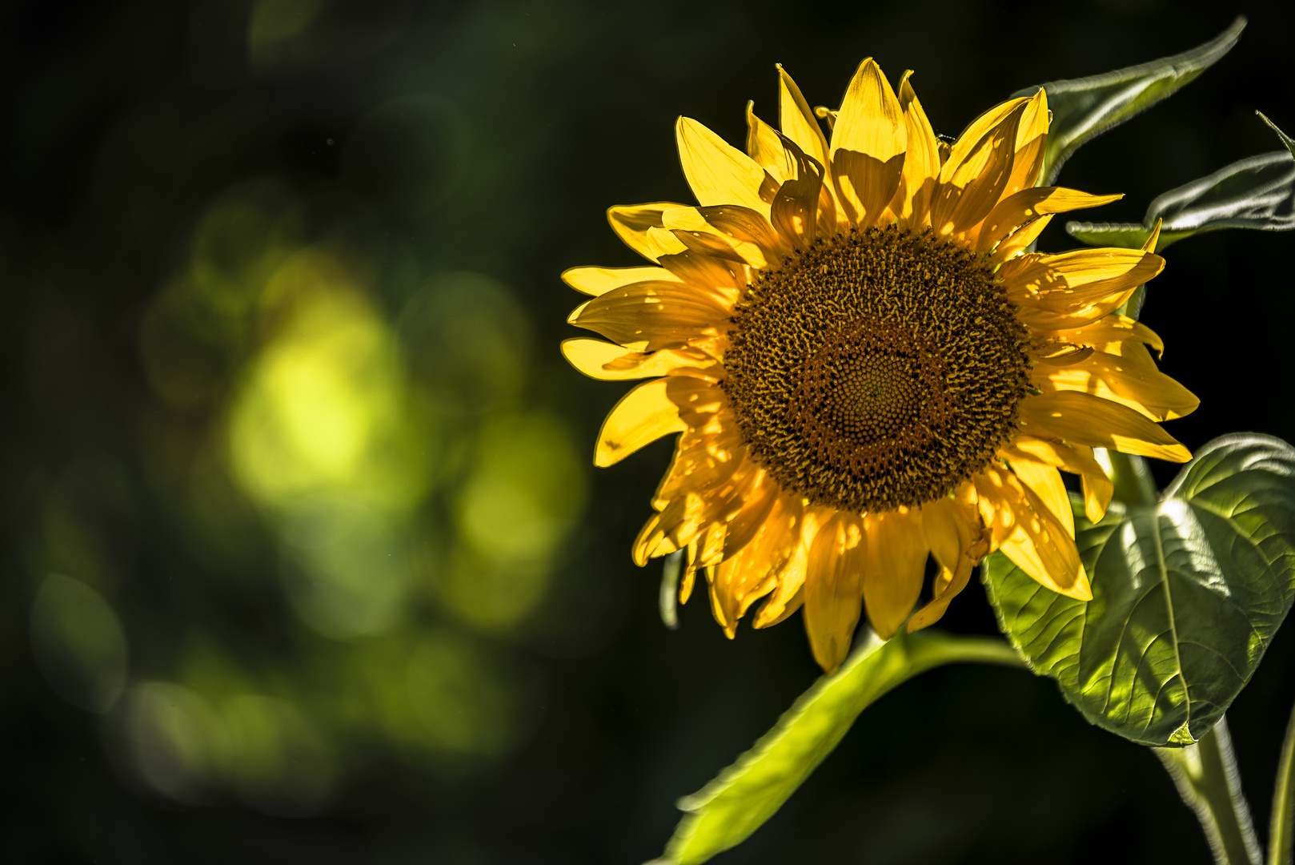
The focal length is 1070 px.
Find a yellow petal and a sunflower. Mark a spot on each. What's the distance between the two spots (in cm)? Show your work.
Yellow petal: at (1075, 282), depth ≈ 28.3 cm
Sunflower: at (868, 360), depth ≈ 30.5 cm
Gap across the image ≈ 5.4 cm
Depth gap = 30.5 − 28.3 = 2.2 cm
Total distance = √(gap across the image² + depth gap²) = √(5.4² + 2.2²) = 5.8 cm
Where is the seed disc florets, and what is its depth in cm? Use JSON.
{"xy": [876, 368], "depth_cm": 30.4}
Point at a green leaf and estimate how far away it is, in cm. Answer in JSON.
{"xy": [1119, 96], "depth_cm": 30.4}
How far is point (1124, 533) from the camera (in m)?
0.307
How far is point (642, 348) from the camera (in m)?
0.313
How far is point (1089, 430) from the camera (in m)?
0.291
